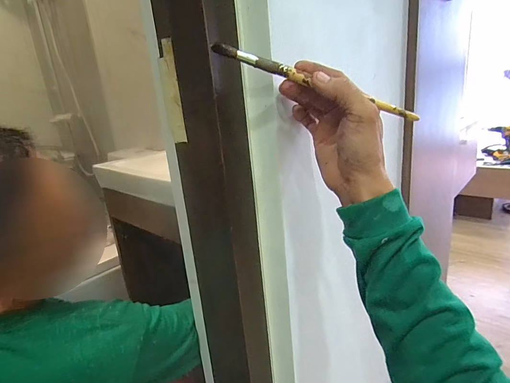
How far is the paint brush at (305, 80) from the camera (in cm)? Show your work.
Opposite edges: (211, 45), (419, 120)
True size across the view ≈ 21.4 cm
Size in the image = √((419 − 211)² + (120 − 45)²) = 221 px
Focal length ≈ 320 px
Distance from the camera = focal length × true size ÷ size in the image = 320 × 21.4 ÷ 221 = 31.0 cm
